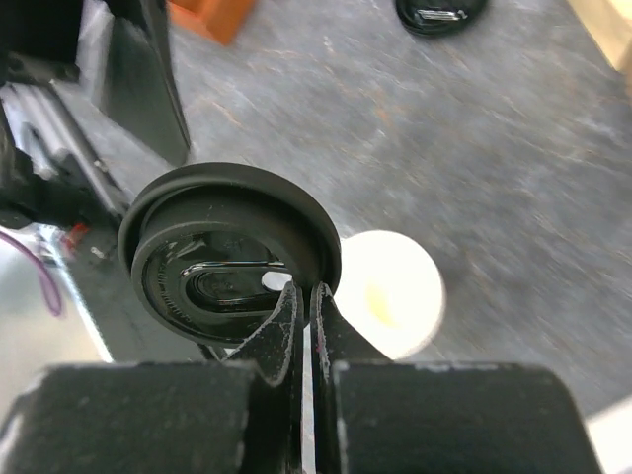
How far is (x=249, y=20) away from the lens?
1.568 feet

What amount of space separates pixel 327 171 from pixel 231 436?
387 mm

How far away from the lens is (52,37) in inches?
7.35

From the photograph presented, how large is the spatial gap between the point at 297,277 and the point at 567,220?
0.28m

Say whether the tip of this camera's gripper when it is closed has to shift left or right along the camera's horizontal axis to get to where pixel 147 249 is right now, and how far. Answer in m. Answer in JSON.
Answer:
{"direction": "left", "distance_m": 0.055}

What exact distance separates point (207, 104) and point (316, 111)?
15.4cm

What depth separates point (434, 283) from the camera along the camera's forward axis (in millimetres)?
263

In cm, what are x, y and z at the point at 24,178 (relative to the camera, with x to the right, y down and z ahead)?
(-33.7, -7.0, 44.5)

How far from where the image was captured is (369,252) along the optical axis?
0.28 m

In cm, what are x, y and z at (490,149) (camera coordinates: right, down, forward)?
(15.9, -8.0, 34.7)

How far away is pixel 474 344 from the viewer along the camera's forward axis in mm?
331

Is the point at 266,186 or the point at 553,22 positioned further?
the point at 553,22

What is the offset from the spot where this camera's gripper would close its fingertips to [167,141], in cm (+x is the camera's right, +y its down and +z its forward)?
(-6.8, -6.7, 3.4)

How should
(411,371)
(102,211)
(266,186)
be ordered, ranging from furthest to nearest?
(102,211), (266,186), (411,371)

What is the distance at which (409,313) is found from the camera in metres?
0.27

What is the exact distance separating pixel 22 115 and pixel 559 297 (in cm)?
81.0

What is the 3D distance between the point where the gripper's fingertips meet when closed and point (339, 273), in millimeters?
15

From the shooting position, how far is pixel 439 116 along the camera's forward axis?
368 millimetres

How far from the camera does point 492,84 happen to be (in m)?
0.35

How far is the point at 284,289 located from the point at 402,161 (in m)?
0.28

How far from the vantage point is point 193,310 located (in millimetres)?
152

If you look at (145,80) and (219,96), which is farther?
(219,96)

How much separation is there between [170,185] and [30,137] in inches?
26.15

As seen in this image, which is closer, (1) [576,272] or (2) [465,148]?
(1) [576,272]

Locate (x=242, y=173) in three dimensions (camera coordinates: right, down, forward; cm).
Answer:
(-2.4, -2.2, 13.1)

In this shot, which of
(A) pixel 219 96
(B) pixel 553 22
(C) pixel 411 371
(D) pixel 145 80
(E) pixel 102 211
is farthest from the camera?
(E) pixel 102 211

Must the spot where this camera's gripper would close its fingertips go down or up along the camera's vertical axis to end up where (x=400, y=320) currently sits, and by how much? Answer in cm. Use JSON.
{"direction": "down", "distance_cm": 3.7}
